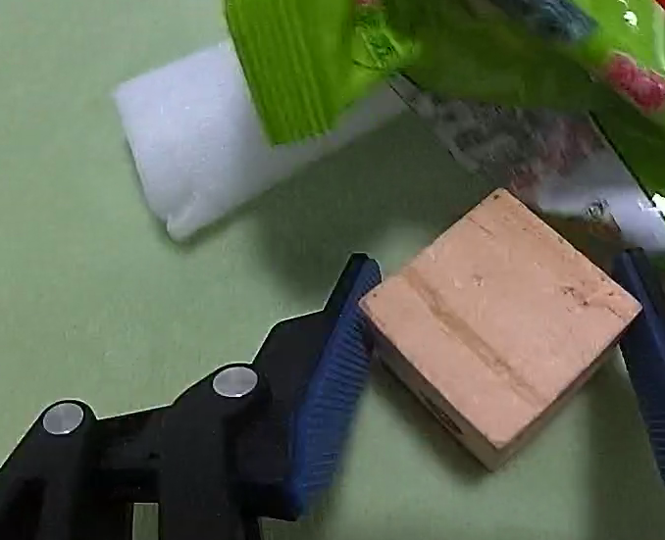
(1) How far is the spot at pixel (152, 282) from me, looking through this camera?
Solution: Approximately 13.5 centimetres
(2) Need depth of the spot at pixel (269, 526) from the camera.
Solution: Approximately 11.4 centimetres
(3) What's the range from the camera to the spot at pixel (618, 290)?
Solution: Approximately 9.3 centimetres
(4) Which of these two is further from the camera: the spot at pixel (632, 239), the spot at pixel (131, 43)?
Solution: The spot at pixel (131, 43)
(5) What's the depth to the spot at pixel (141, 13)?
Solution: Approximately 17.0 centimetres
